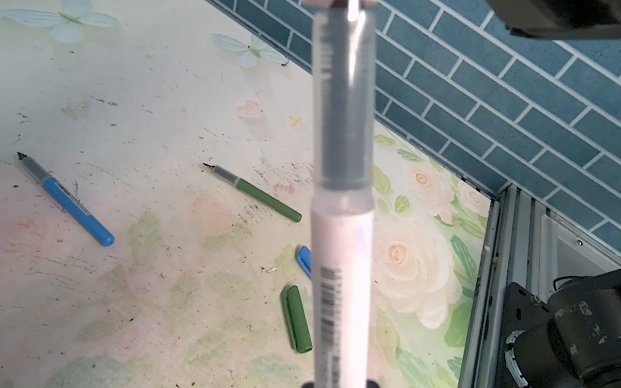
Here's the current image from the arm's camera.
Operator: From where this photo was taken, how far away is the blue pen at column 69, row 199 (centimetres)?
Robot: ~34.4 cm
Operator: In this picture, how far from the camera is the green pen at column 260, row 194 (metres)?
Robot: ~0.417 m
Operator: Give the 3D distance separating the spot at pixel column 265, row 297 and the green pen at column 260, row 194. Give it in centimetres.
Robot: ~11.2 cm
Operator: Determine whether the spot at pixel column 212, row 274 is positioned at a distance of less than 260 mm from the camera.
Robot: no
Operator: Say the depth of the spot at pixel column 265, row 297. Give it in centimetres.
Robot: ~35.5 cm
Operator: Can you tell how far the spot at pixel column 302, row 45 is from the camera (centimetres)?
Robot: ~66.7 cm
